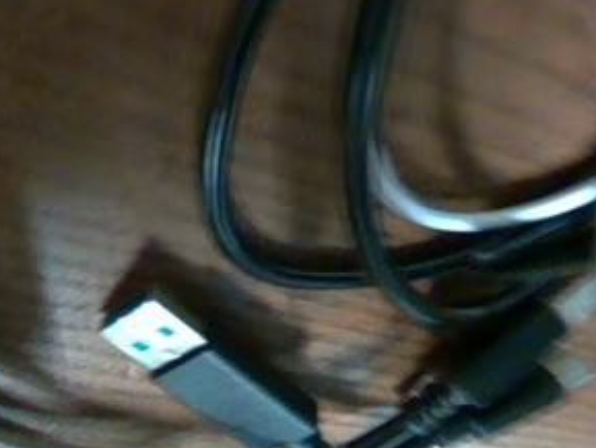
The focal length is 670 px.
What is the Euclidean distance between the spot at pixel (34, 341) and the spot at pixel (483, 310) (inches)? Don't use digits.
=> Three inches.
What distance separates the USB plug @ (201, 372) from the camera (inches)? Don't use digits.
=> Four inches.
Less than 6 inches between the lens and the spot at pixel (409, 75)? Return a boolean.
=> True
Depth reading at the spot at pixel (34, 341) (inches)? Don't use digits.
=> Four inches.
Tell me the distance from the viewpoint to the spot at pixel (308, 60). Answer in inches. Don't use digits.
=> Four inches.
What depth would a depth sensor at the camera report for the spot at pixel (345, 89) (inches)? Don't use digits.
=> Four inches.
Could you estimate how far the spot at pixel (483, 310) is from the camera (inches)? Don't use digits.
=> Six inches.
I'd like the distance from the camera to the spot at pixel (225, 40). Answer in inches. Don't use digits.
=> Four inches.
